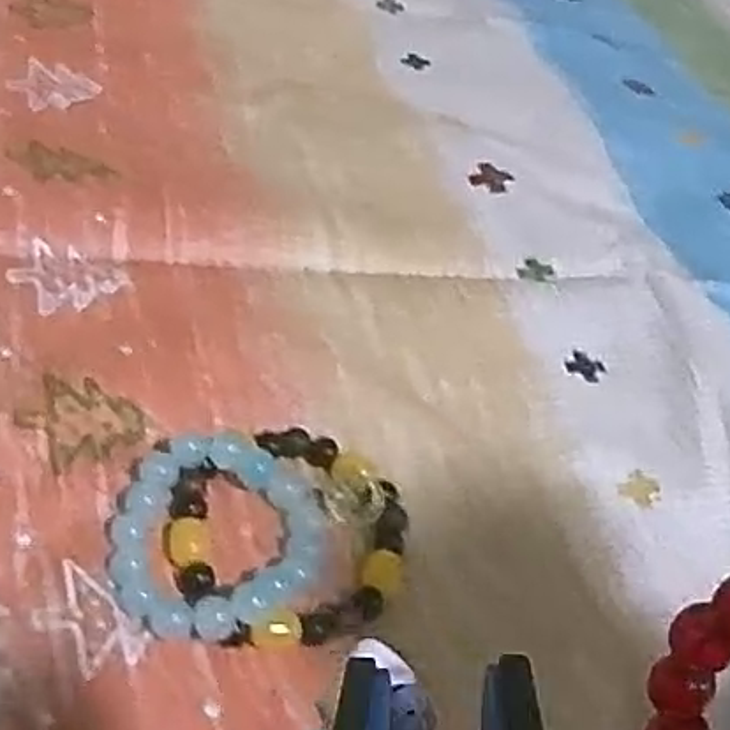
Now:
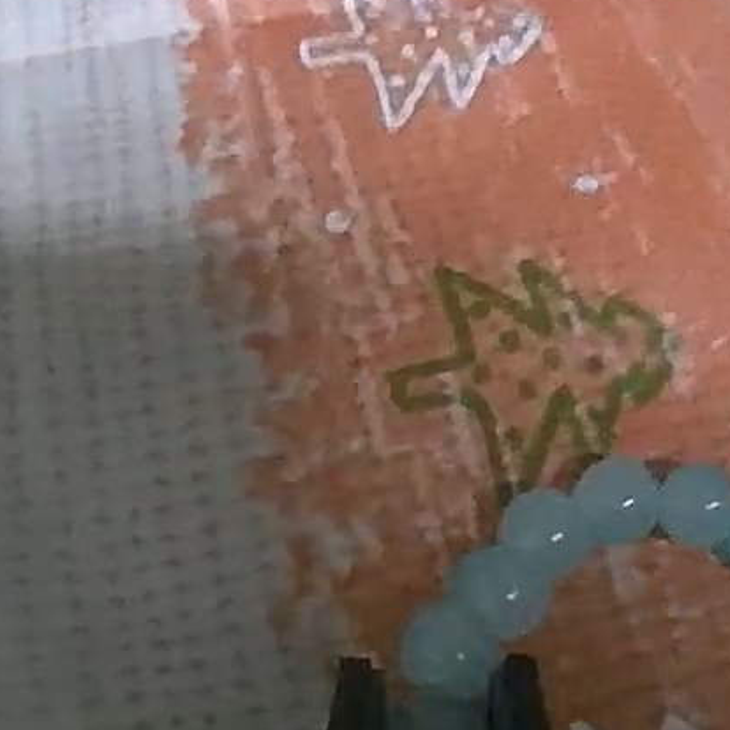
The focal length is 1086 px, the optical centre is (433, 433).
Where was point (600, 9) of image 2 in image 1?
[163, 272]
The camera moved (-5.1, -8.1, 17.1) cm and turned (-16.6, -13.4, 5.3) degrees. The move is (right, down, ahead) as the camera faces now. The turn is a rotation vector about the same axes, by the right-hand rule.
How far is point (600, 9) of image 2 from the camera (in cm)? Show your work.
In image 1: (163, 272)
Lens distortion: too large to triangulate
Depth ≈ 18.9 cm
